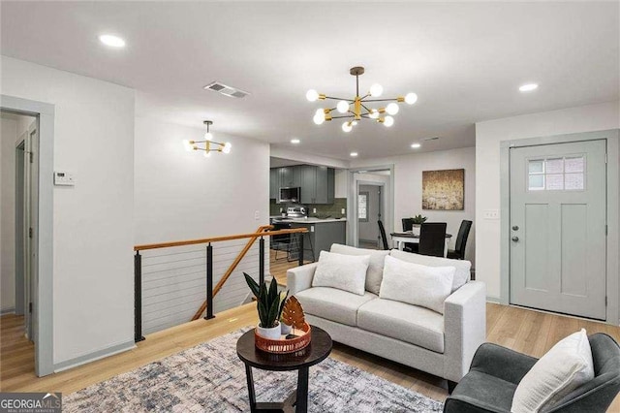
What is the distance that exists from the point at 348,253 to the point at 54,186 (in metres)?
2.73

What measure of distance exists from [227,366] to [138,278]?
4.48ft

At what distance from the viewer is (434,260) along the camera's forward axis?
9.49ft

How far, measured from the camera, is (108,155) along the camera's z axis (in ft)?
9.52

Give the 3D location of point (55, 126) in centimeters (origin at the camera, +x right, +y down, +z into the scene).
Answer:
(-208, -65, 259)

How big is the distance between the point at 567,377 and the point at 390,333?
1.38m

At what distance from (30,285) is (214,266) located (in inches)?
85.8

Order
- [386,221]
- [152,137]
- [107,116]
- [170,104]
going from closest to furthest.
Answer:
[107,116], [170,104], [152,137], [386,221]

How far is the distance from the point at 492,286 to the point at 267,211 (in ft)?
12.1

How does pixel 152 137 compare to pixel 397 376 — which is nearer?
pixel 397 376

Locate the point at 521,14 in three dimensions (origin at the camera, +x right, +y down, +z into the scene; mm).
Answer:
(1248, -1134, 1870)

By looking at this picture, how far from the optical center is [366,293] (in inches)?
124

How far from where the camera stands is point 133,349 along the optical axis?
9.78 feet

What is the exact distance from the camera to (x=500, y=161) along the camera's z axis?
13.6 ft

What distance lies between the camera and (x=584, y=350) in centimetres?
137

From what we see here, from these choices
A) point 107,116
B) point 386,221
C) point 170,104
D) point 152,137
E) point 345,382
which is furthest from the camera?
point 386,221

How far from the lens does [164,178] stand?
4.38 metres

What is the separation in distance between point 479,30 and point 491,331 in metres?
2.88

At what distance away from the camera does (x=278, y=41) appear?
7.13 feet

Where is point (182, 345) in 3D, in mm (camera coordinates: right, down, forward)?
(-1220, 1331, 3037)

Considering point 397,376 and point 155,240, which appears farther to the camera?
point 155,240

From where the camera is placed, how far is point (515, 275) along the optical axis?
13.4 ft
